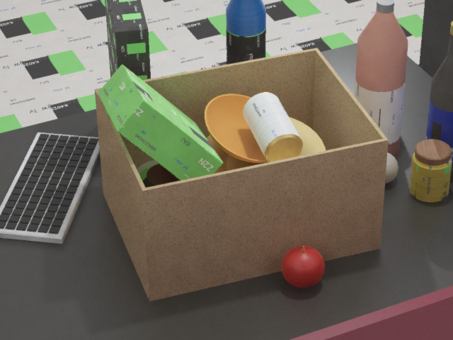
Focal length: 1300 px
3.6 ft: is pixel <27, 159> farther than that from the camera? Yes
How far is pixel <405, 337> to the keyboard at <48, 188>, in feet? Leave out the unit. 2.5
Where along the depth axis is the box at <158, 127>, counting from the camera, in feet? Leave out the unit. 6.5
